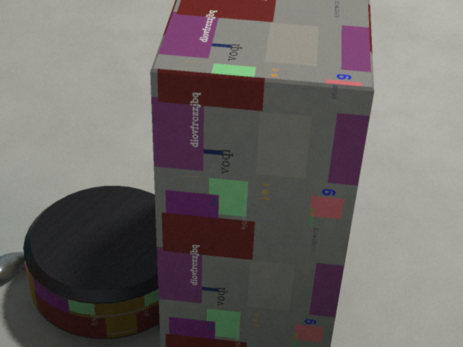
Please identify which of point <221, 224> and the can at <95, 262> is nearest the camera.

Point <221, 224>.

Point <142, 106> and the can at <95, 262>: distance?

19 cm.

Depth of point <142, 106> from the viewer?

56 cm.

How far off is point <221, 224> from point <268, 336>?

6 cm.

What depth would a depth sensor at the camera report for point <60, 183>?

50 cm.

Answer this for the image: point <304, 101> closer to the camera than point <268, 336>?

Yes.

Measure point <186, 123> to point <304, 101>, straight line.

4 cm.

